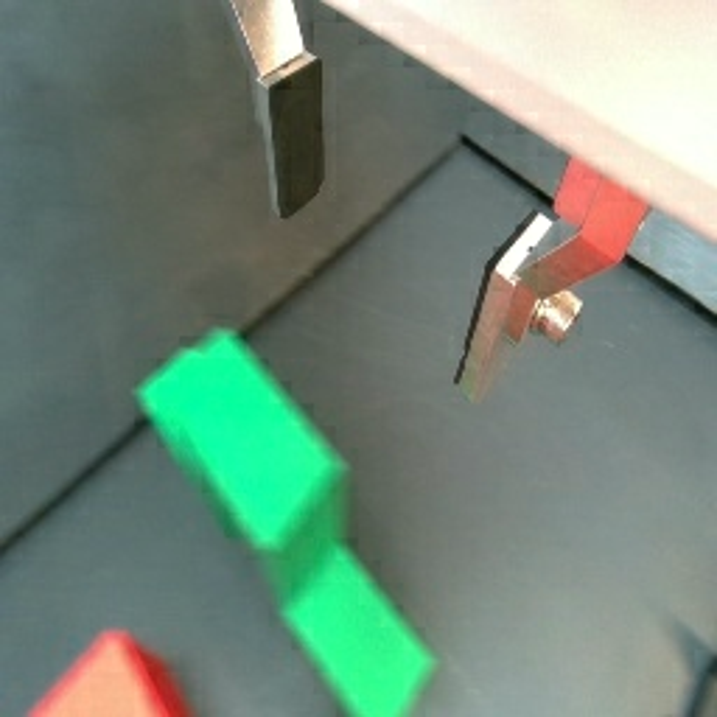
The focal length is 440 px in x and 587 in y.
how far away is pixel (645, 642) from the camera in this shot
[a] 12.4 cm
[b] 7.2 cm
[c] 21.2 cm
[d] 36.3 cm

[c] 21.2 cm

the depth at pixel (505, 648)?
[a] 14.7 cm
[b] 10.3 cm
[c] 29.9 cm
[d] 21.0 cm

[d] 21.0 cm

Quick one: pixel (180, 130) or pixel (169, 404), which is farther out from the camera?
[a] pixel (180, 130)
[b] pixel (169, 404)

[a] pixel (180, 130)

